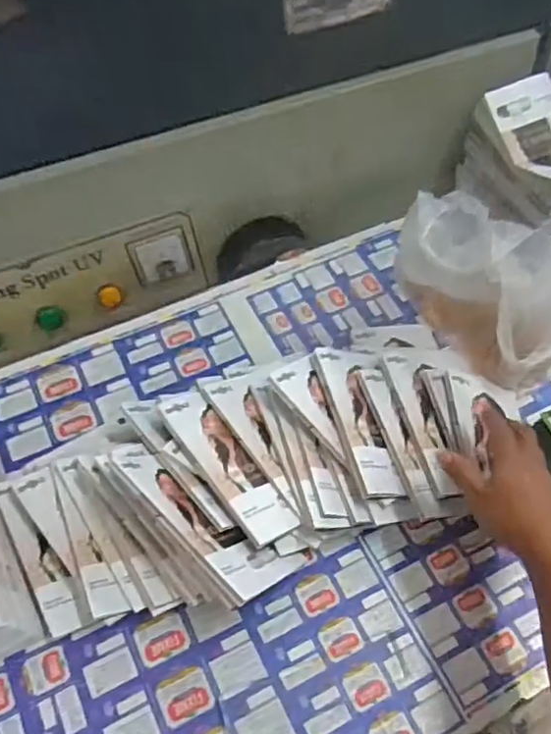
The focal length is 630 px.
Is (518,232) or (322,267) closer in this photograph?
(518,232)

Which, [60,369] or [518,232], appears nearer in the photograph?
[518,232]

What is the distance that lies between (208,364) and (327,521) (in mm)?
276

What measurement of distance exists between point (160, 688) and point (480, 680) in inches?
11.44

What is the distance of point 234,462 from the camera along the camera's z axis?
2.035 ft

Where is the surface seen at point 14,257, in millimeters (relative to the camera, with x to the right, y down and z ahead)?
(-281, -112, 792)

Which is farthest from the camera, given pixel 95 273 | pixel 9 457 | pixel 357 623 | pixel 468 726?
pixel 95 273

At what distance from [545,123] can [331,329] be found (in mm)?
399

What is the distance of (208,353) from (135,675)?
0.369 metres

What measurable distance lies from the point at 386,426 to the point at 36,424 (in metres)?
0.392

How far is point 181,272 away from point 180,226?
0.061m

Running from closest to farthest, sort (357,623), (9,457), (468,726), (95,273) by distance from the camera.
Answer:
(468,726) → (357,623) → (9,457) → (95,273)

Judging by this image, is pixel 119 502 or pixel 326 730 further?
pixel 119 502

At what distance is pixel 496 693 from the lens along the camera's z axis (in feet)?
1.677

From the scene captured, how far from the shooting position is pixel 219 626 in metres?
0.580

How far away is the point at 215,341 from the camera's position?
2.616ft

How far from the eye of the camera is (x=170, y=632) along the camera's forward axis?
0.583 m

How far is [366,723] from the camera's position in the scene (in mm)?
508

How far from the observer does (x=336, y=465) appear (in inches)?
24.23

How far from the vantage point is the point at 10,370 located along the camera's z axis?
2.654 ft

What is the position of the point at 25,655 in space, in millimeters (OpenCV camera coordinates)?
(-226, 268, 588)

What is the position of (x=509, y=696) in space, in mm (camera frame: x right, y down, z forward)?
(211, 300, 510)

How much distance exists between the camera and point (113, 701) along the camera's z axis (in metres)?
0.555
